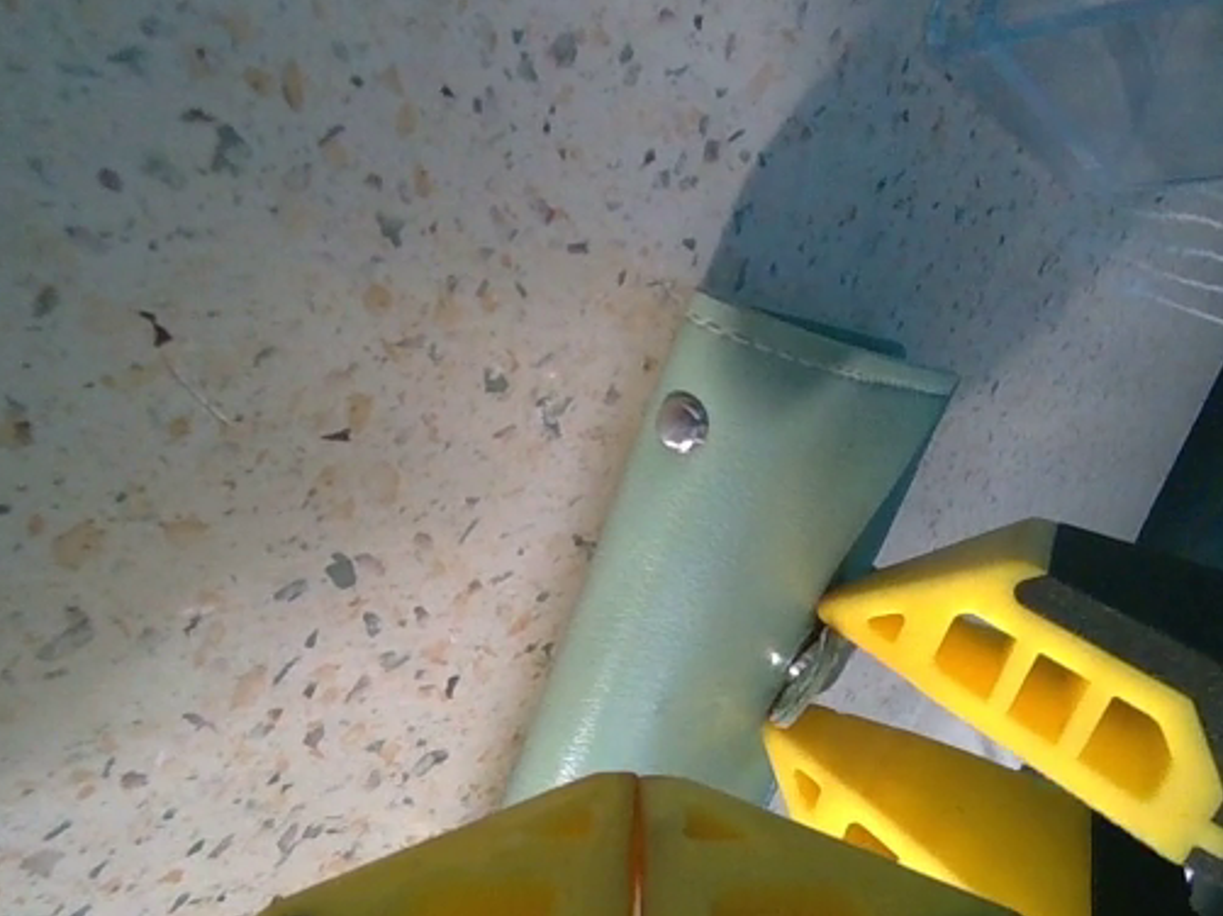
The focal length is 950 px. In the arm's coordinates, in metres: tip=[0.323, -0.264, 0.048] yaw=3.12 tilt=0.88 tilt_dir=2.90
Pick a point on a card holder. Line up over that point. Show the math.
Card holder: at (710, 551)
Spot straight below the gripper: (402, 644)
Error right in the image ≈ 0.035 m
Error up in the image ≈ 0.003 m
Image right, in the arm's axes = (cos(yaw), sin(yaw)) = (cos(3.12), sin(3.12)) = (-1.000, 0.022)
Image up, in the arm's axes = (-sin(yaw), cos(yaw)) = (-0.022, -1.000)
Move = error right * image right + error up * image up = 0.035 * (-1.000, 0.022) + 0.003 * (-0.022, -1.000) = (-0.035, -0.002) m
Goal = tip + move = (0.323, -0.264) + (-0.035, -0.002) = (0.288, -0.266) m
Distance to move = sqrt((-0.035)^2 + (-0.002)^2) = 0.035 m
Lined up before the move (within 0.02 m)? 0.035 >= 0.02, so no
